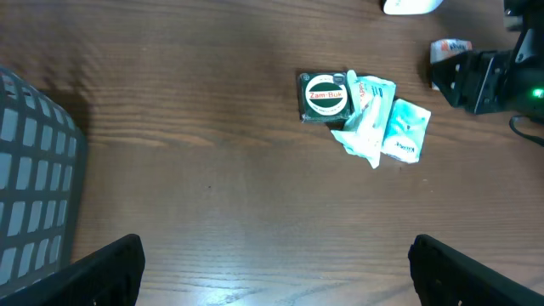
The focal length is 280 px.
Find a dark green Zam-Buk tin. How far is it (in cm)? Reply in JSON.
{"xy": [325, 101], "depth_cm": 36.1}
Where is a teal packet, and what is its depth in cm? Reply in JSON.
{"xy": [409, 120], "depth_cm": 36.3}
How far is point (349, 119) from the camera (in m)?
0.362
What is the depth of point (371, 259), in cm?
36.0
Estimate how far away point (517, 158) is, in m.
0.404
